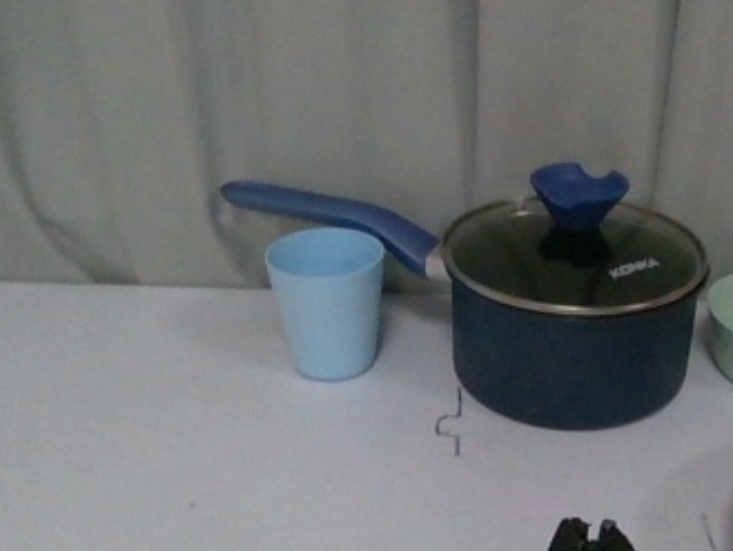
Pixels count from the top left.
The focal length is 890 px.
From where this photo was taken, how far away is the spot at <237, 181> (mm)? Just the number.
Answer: 661
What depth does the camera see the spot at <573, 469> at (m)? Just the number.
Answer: 0.506
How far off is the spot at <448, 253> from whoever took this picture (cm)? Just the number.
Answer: 56.3
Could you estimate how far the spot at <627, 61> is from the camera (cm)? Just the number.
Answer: 57.1
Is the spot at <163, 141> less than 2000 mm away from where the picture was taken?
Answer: Yes
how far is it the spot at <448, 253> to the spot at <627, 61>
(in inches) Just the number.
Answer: 6.8
